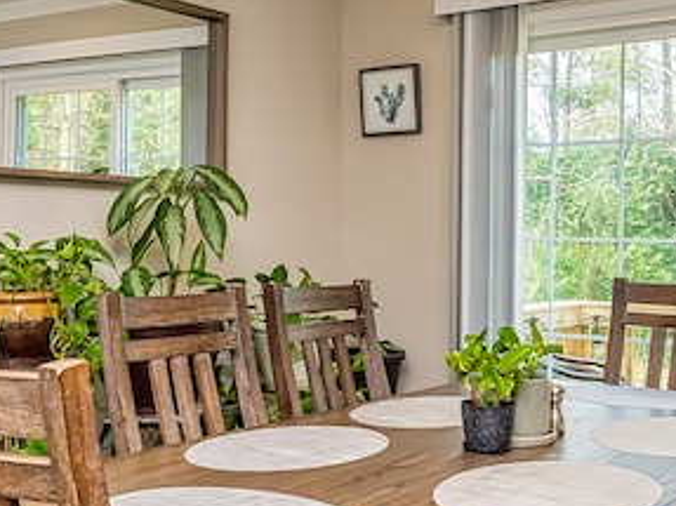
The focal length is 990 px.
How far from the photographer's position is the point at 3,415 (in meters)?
1.04

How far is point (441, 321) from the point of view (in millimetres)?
4061

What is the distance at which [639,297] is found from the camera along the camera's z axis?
308 cm

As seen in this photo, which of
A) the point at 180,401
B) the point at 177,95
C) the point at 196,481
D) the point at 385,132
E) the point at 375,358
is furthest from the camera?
the point at 385,132

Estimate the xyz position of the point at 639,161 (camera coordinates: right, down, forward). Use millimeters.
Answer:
(1118, -340, 3677)

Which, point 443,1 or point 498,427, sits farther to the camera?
point 443,1

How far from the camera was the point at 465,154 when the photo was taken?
394cm

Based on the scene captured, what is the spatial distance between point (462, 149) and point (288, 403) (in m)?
1.70

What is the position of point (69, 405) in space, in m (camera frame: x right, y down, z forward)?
(-0.26, 0.15, 0.97)

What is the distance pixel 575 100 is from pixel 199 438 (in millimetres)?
2322

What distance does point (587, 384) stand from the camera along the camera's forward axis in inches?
112

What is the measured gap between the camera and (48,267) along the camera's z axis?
292 cm

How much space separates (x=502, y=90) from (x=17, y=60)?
1834 millimetres

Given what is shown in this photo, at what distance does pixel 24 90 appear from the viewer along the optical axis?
306 cm

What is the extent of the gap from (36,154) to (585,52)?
6.78ft

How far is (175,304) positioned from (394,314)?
1.98 m

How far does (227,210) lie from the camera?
3825mm

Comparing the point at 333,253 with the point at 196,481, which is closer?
the point at 196,481

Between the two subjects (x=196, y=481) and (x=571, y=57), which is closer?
(x=196, y=481)

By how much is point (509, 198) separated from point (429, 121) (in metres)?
0.50

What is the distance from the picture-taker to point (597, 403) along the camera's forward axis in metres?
2.57

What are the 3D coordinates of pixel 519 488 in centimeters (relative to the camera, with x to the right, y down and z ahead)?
(31, 41, 171)

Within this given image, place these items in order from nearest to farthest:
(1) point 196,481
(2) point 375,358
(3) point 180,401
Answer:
1. (1) point 196,481
2. (3) point 180,401
3. (2) point 375,358
